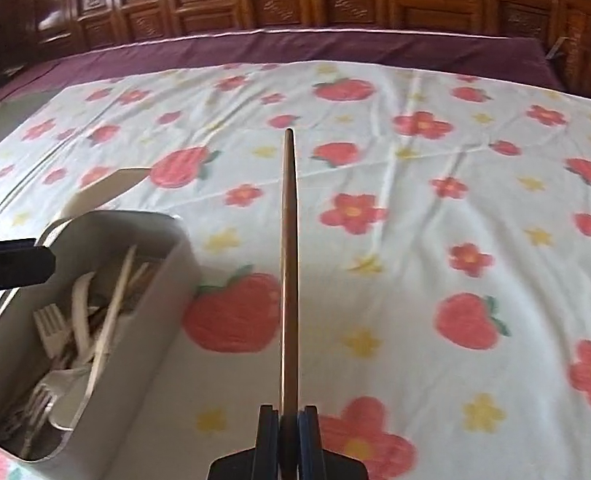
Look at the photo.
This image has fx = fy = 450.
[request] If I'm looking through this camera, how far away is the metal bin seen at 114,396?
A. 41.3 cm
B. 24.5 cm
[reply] B.
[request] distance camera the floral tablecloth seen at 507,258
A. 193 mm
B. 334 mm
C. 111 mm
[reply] B.
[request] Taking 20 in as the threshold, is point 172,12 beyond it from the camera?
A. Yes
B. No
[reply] A.
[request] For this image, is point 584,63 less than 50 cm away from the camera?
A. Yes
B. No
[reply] B.
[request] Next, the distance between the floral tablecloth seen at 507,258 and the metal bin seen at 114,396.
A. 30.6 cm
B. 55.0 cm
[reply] A.
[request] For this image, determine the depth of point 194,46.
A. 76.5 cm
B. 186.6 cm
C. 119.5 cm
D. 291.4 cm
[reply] C.
